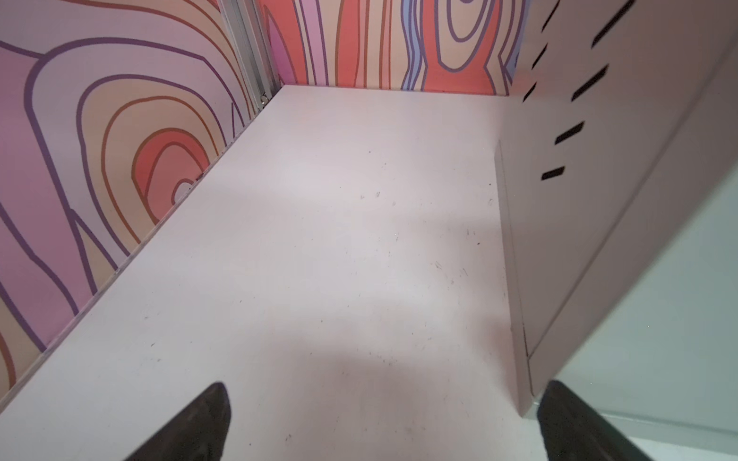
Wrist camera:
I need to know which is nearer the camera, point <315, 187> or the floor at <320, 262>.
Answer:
The floor at <320, 262>
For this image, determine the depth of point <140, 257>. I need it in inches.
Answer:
~10.0 in
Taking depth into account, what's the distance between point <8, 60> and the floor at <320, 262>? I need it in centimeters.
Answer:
~24.4 cm
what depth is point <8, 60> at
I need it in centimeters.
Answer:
~22.3 cm
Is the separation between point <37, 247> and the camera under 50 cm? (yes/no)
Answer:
Yes
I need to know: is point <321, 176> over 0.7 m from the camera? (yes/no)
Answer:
No
